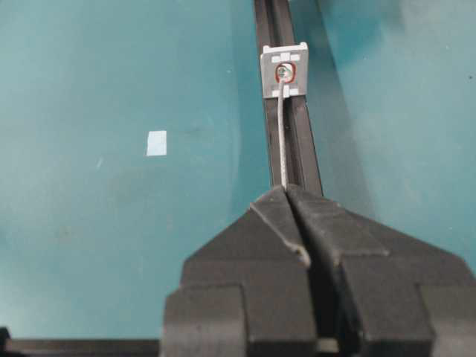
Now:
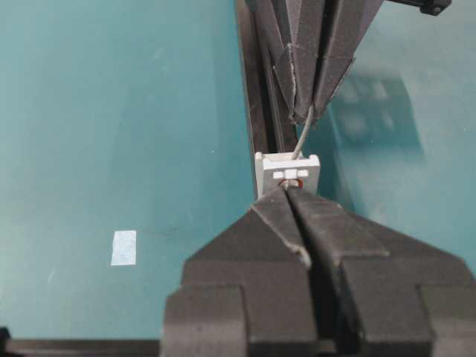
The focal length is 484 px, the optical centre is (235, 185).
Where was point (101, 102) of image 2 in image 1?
[135, 36]
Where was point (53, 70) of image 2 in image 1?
[94, 12]
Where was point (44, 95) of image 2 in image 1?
[87, 32]
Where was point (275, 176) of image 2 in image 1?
[273, 60]
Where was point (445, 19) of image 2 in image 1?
out of view
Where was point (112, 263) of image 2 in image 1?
[148, 154]
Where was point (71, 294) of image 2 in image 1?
[114, 176]
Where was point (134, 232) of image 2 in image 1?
[164, 131]
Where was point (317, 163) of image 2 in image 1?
[305, 48]
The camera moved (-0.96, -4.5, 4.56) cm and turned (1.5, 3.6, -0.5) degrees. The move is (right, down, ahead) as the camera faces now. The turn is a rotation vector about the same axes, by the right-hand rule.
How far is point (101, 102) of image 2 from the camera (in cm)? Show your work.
In image 1: (135, 36)
Lens distortion: small
Without the rotation = (135, 36) rotated by (-1.5, -3.6, 0.5) degrees = (105, 47)
Disparity in y = 47 - 102 = -55 px
Pixels from centre = 47 - 185 = -138 px
Depth = (focal length * move down - pixels from centre * move ahead) / disparity = (484 * (-4.5) - (-138) * 4.56) / (-55) = (-2178 - (-629.28)) / (-55) = -1548.72 / (-55) = 28.2 cm
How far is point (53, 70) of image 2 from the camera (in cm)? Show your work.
In image 1: (94, 12)
Lens distortion: small
Without the rotation = (94, 12) rotated by (-1.5, -3.6, 0.5) degrees = (63, 21)
Disparity in y = 21 - 70 = -49 px
Pixels from centre = 21 - 185 = -164 px
Depth = (focal length * move down - pixels from centre * move ahead) / disparity = (484 * (-4.5) - (-164) * 4.56) / (-49) = (-2178 - (-747.84)) / (-49) = -1430.16 / (-49) = 29.2 cm
